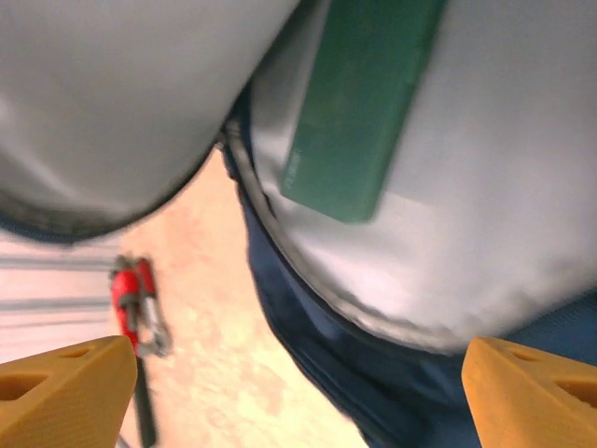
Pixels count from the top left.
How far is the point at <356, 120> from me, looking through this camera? 233 millimeters
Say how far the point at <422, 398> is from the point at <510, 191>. 121 millimeters
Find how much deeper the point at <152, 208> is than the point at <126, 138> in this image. 37 millimeters
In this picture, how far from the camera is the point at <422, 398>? 201 millimeters
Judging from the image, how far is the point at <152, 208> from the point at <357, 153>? 136 millimeters
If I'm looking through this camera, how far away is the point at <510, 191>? 187 millimeters
